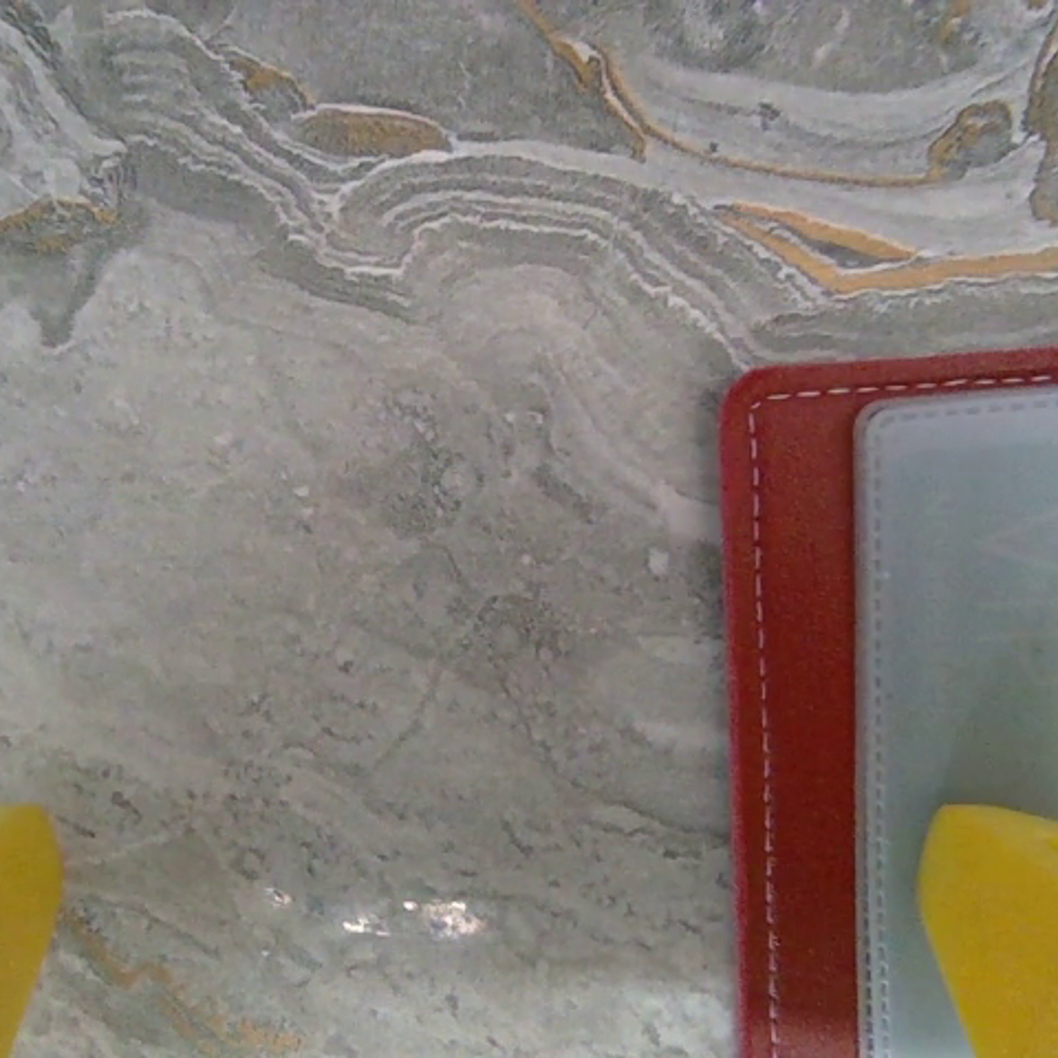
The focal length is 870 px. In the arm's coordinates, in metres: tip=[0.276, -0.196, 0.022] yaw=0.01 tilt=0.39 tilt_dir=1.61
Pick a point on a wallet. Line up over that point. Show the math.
Wallet: pixel (796, 728)
Going straight down, the gripper lands at: (488, 823)
Gap right in the image ≈ 0.035 m
Gap up in the image ≈ 0.013 m
Image right, in the arm's axes = (cos(yaw), sin(yaw)) = (cos(0.01), sin(0.01)) = (1.000, 0.010)
Image up, in the arm's axes = (-sin(yaw), cos(yaw)) = (-0.010, 1.000)
Move = gap right × image right + gap up × image up = 0.035 × (1.000, 0.010) + 0.013 × (-0.010, 1.000) = (0.035, 0.013) m
Goal = tip + move = (0.276, -0.196) + (0.035, 0.013) = (0.311, -0.183) m
Distance to move = √(0.035² + 0.013²) = 0.037 m
Lined up before the move (within 0.02 m)? 0.037 ≥ 0.02, so no
